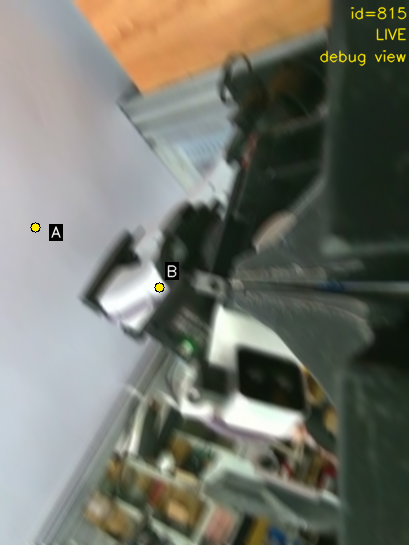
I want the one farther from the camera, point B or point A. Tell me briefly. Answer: Farther: point A
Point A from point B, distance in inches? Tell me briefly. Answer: Best guess: 10.9 inches.
